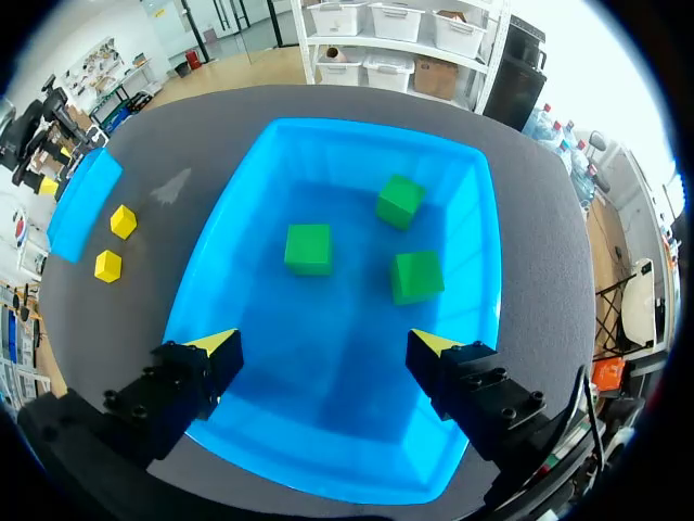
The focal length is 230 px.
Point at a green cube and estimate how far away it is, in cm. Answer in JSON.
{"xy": [309, 244], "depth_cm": 15.4}
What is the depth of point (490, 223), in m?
0.11
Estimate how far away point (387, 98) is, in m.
0.27
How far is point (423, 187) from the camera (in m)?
0.17
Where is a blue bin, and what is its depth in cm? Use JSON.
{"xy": [323, 413], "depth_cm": 13.8}
